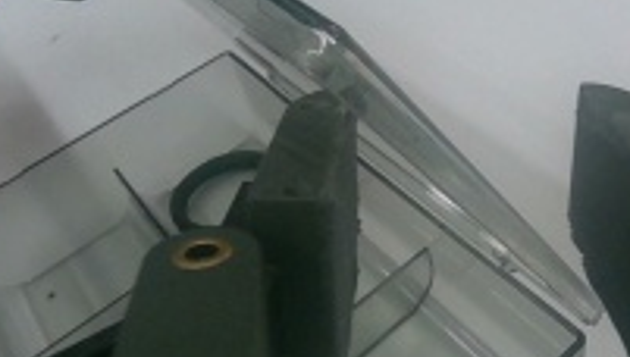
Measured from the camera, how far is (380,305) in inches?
8.98

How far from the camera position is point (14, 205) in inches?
10.11

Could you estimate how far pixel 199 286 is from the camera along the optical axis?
0.068m

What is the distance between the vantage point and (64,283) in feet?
0.898

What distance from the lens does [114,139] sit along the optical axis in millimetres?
265

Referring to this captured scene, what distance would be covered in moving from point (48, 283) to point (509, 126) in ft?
0.615

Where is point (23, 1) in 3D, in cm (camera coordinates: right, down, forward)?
(-17.6, -10.9, 44.3)

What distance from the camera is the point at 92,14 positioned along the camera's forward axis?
1.350 feet

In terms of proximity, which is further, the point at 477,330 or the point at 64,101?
the point at 64,101

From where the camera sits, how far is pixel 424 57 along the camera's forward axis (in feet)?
1.022

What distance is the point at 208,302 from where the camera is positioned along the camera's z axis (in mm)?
66

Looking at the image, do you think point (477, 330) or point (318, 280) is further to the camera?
point (477, 330)

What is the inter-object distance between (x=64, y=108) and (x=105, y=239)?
4.02 inches

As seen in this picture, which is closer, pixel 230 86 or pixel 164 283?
pixel 164 283

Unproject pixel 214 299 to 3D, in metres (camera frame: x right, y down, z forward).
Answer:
(-0.009, 0.011, 0.066)

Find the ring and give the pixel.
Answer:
(211,183)

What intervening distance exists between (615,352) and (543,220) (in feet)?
0.176

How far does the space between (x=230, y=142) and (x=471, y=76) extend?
108mm
